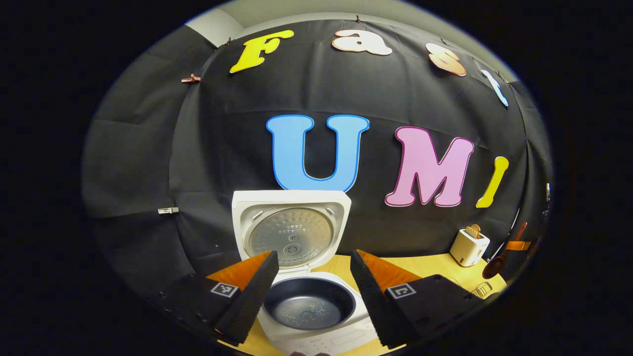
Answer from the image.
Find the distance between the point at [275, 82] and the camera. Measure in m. 0.461m.
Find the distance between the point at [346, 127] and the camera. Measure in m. 0.458m.
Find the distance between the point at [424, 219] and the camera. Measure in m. 0.511m.
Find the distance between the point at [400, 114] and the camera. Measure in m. 0.409m.
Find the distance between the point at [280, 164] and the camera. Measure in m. 0.531m.
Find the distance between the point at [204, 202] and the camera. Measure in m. 0.604m.
